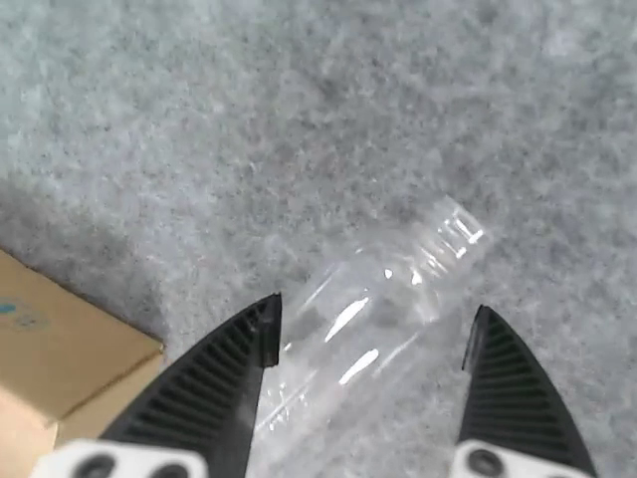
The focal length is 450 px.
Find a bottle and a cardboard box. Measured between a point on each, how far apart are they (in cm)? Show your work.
Bottle: at (359, 313), depth ≈ 15.7 cm
Cardboard box: at (74, 363), depth ≈ 14.9 cm
Offset across the image ≈ 9.6 cm
Depth offset = 15.7 − 14.9 = 0.8 cm
Total distance = √(offset across the image² + depth offset²) = √(9.6² + 0.8²) = 9.6 cm
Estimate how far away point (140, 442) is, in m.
0.077
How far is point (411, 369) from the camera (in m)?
0.155
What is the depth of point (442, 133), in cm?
14.0
